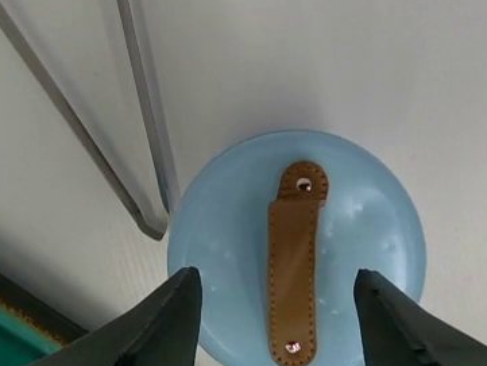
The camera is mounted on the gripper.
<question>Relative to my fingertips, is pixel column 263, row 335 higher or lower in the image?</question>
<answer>In the image, pixel column 263, row 335 appears lower than the fingertips.</answer>
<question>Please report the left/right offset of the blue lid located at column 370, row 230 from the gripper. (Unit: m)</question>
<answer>Maybe 0.034 m to the right.</answer>
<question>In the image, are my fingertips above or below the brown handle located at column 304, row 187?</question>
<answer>The fingertips appear below the brown handle located at column 304, row 187 in the image.</answer>
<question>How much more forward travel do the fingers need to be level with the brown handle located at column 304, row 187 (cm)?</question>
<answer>6.0 cm in the pointing direction.</answer>
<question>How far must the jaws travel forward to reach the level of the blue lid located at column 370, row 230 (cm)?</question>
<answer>Still 5.1 cm.</answer>
